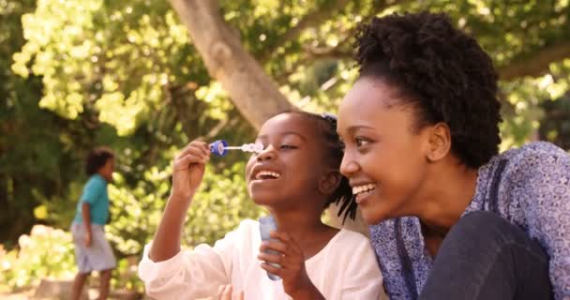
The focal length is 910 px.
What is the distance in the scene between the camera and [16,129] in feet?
43.5

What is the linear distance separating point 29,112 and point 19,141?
733mm

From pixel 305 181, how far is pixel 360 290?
0.35m

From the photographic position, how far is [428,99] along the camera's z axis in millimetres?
2143

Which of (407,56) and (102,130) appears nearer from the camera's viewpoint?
(407,56)

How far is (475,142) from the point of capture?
2180 millimetres

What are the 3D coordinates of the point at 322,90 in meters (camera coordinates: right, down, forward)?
(0.40, -0.63, 9.56)

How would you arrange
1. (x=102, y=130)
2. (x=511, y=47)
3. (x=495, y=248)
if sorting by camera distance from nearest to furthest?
1. (x=495, y=248)
2. (x=511, y=47)
3. (x=102, y=130)

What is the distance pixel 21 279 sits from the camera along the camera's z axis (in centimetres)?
938

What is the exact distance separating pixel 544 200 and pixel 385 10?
6001mm

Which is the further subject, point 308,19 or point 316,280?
point 308,19

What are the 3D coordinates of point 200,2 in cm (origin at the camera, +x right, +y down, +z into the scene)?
(-55, -96, 591)

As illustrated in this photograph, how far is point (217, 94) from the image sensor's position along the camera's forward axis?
7.70 metres

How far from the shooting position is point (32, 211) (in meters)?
13.5

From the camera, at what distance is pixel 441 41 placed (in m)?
2.17

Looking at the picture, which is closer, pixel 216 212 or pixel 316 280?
pixel 316 280

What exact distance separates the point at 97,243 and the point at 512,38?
4.08 meters

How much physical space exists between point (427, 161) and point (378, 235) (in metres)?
0.44

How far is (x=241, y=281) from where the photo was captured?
2684 millimetres

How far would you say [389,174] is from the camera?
2107 mm

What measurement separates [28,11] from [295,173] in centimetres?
1005

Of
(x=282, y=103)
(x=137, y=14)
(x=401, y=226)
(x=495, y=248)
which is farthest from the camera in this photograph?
(x=137, y=14)

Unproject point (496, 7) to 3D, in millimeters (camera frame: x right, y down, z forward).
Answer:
(1848, -1242, 7922)
